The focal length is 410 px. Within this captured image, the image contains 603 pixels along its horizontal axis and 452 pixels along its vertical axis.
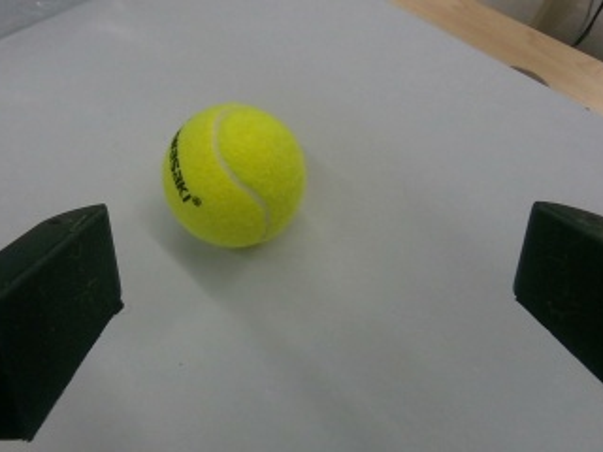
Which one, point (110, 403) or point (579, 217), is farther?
point (110, 403)

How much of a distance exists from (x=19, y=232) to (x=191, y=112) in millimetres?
121

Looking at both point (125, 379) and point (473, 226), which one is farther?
point (473, 226)

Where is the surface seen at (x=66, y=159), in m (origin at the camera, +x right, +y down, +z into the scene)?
(-0.137, -0.039, 0.233)

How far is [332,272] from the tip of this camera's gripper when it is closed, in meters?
0.099

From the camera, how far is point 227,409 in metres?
0.172

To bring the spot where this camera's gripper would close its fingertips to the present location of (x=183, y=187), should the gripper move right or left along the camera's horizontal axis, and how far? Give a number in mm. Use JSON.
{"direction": "left", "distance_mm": 54}

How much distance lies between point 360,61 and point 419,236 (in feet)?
0.495

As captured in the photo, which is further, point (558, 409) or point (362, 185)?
point (362, 185)

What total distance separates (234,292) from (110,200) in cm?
8.9

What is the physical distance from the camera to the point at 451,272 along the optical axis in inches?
8.50

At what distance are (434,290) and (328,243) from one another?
5.8 centimetres

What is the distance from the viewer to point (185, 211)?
174 mm

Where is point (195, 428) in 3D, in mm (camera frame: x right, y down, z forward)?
(-44, 84, 167)

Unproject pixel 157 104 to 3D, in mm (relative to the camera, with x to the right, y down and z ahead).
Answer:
(-94, -79, 262)

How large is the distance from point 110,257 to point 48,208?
16.4cm

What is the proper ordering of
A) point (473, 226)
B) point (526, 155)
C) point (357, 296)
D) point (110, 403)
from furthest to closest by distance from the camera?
point (526, 155) → point (473, 226) → point (357, 296) → point (110, 403)

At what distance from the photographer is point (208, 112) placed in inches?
7.00

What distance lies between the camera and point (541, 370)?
0.627 feet

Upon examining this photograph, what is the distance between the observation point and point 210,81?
0.278 m

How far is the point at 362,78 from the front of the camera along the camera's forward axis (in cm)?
29.4

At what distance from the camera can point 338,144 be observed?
258 millimetres

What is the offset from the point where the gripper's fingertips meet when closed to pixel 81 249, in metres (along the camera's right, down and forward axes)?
(-0.046, -0.002, -0.038)

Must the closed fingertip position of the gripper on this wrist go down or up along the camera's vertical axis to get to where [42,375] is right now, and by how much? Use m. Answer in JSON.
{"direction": "down", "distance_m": 0.018}

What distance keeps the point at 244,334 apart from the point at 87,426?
73mm

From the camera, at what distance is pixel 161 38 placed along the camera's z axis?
29.8 cm

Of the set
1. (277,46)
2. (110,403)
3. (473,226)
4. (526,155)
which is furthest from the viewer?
(277,46)
